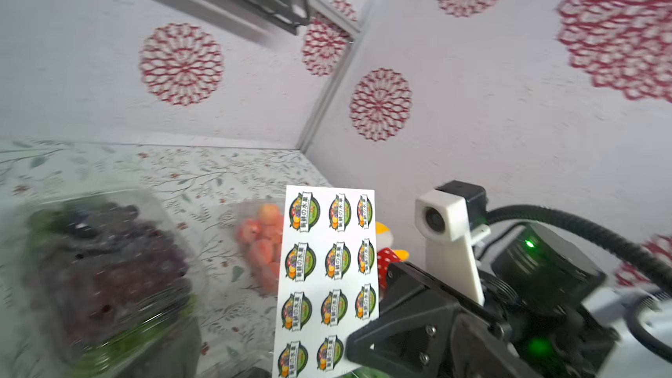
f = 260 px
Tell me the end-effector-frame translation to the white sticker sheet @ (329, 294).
Left by 0.3 cm; down by 4.9 cm; forward by 5.7 cm
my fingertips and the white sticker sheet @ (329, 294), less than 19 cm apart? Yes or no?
Yes
